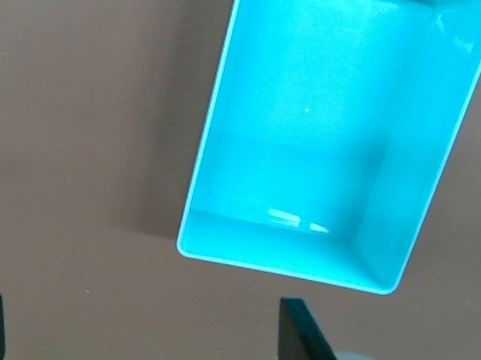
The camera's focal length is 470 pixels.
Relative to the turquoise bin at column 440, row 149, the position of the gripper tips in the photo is lower.
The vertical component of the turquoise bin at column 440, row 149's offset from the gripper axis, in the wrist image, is 14 mm up.
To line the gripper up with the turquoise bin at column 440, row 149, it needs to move 272 mm to the right.
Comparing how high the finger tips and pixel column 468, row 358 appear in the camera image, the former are higher.
